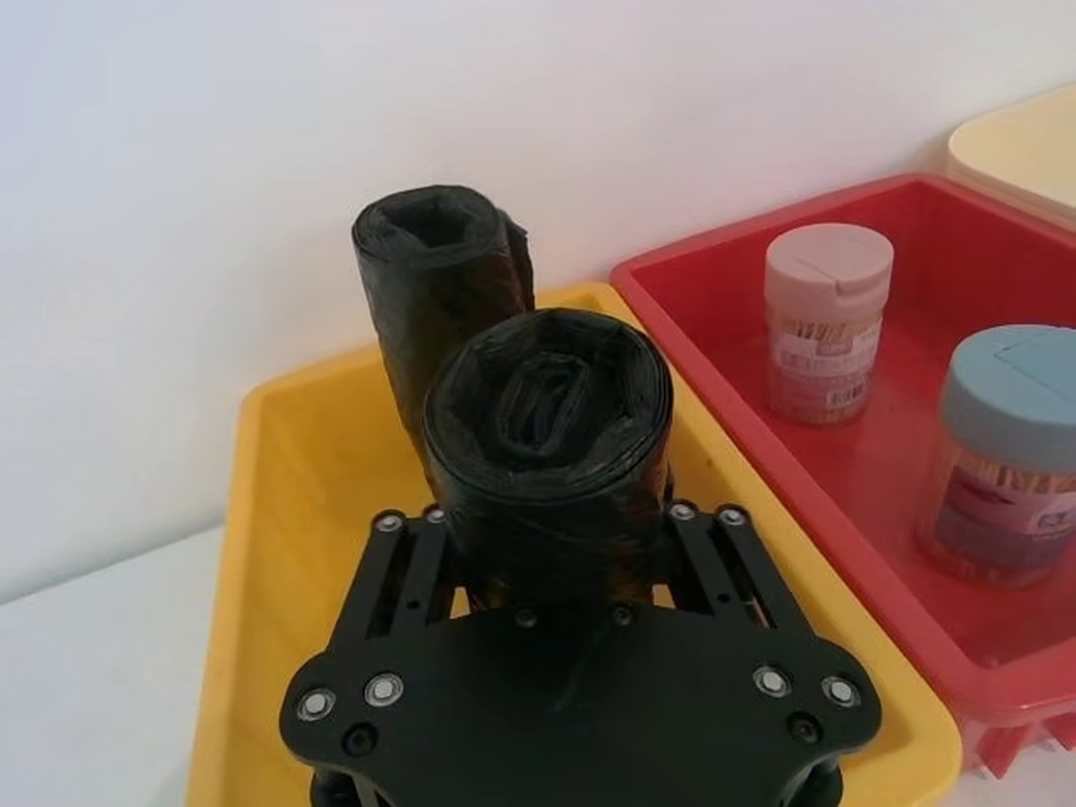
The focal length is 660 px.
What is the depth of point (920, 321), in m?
0.36
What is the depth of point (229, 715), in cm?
18.1
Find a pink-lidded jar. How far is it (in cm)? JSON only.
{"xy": [828, 269], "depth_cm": 27.0}
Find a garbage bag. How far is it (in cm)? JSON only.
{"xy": [446, 273], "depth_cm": 17.0}
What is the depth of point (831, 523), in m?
0.19
